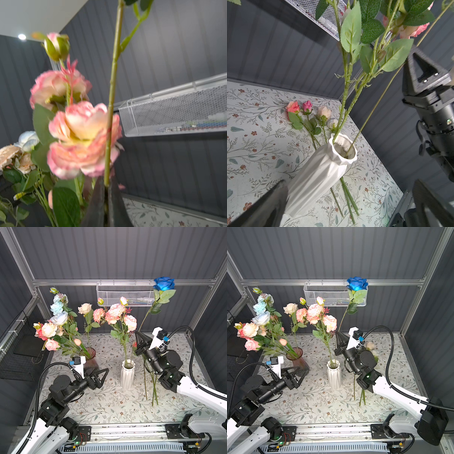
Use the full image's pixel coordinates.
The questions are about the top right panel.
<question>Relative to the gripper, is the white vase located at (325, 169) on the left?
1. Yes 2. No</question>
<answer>1.</answer>
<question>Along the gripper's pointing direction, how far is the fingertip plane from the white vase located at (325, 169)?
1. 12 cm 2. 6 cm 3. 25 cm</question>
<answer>1.</answer>
